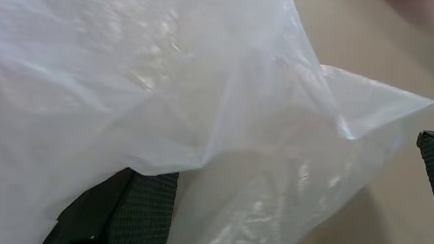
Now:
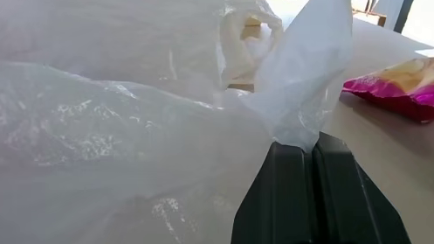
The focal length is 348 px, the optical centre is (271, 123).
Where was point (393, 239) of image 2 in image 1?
on the gripper
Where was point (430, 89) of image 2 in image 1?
out of view
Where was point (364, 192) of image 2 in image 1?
on the gripper
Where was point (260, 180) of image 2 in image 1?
on the gripper
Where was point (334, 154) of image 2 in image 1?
on the gripper
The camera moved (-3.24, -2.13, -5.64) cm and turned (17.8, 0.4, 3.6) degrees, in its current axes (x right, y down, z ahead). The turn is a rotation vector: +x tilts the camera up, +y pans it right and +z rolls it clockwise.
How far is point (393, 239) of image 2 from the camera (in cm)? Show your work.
Match in image 1: it moves with the camera, so can't triangulate
Estimated depth ≈ 6.2 cm
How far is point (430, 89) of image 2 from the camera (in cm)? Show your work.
Match in image 1: out of view, so can't triangulate
Estimated depth ≈ 29.9 cm
